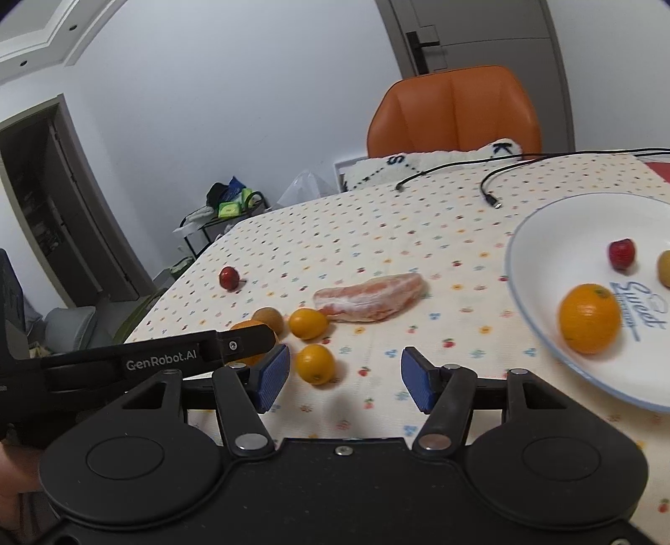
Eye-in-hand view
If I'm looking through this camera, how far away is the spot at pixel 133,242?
About 224.7 cm
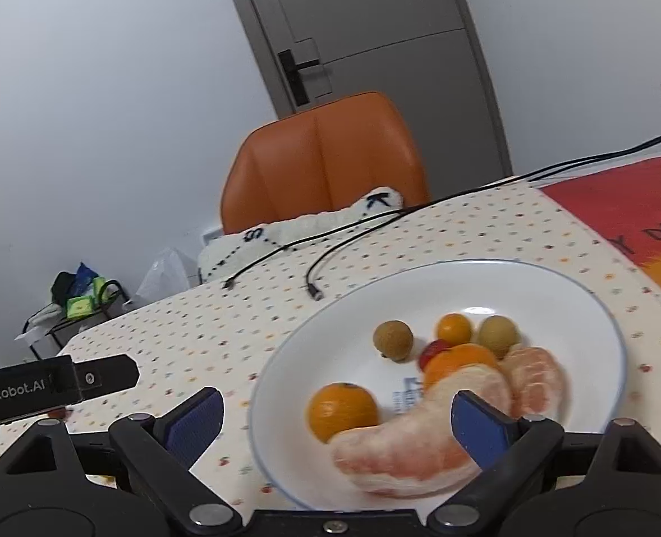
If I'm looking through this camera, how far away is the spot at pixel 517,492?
About 6.0 cm
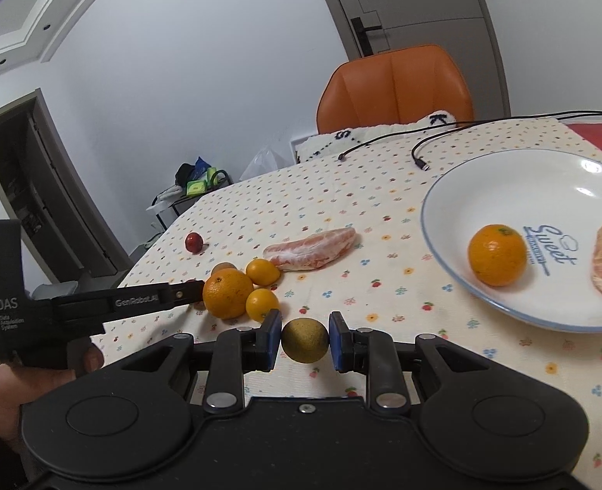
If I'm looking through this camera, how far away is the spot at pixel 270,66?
About 144.5 cm
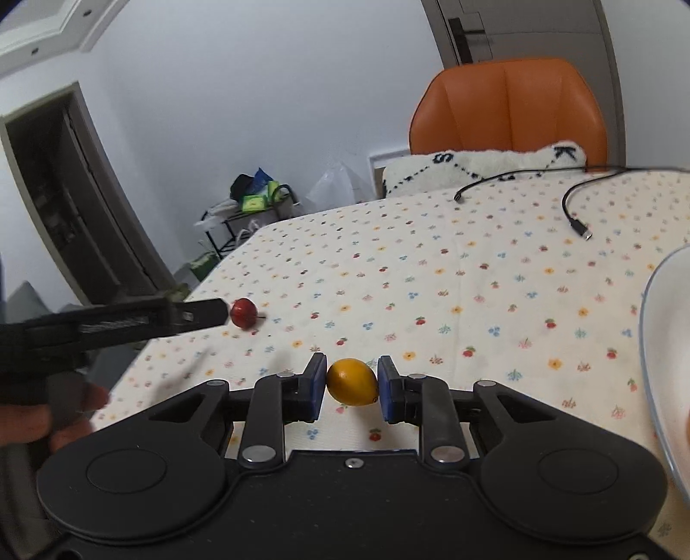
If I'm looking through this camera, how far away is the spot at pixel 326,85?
About 138.7 cm
